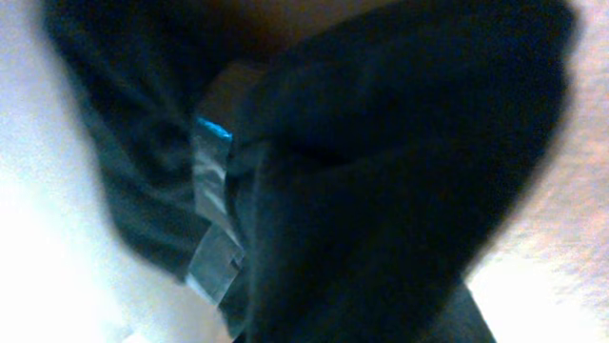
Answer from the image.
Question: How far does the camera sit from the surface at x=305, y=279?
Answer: 8.4 cm.

